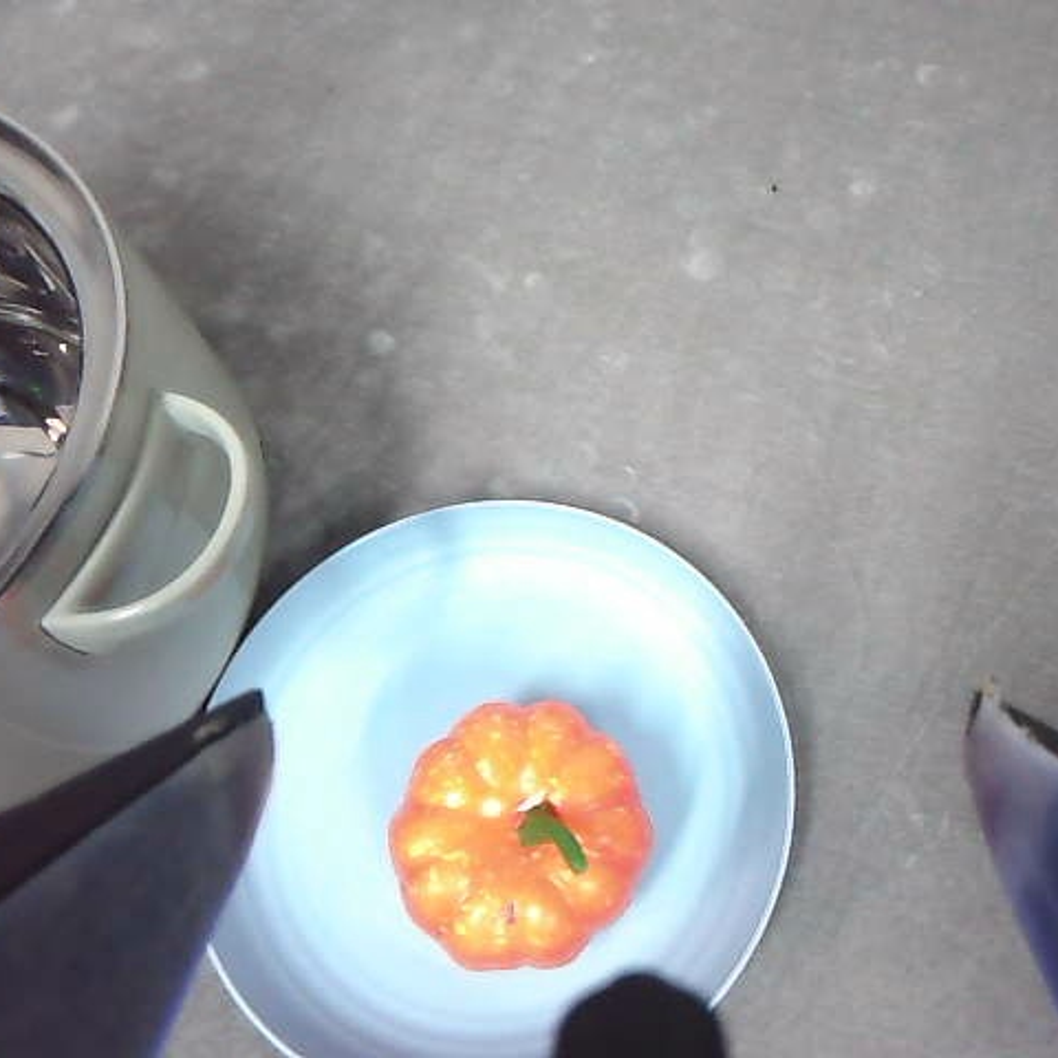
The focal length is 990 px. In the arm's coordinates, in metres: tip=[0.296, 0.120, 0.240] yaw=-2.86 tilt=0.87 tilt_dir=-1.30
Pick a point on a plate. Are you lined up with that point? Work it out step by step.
Plate: at (629, 664)
Spot straight below the gripper: (603, 908)
Gap right in the picture ≈ 0.008 m
Gap up in the picture ≈ 0.089 m
Picture right, in the arm's axes = (cos(yaw), sin(yaw)) = (cos(-2.86), sin(-2.86)) = (-0.961, -0.278)
Picture up, in the arm's axes = (-sin(yaw), cos(yaw)) = (0.278, -0.961)
Move = gap right · picture right + gap up · picture up = 0.008 · (-0.961, -0.278) + 0.089 · (0.278, -0.961) = (0.017, -0.088) m
Goal = tip + move = (0.296, 0.120) + (0.017, -0.088) = (0.313, 0.032) m
Length of the move = √(0.017² + (-0.088)²) = 0.090 m
Lined up (within 0.02 m)? 0.090 ≥ 0.02, so no
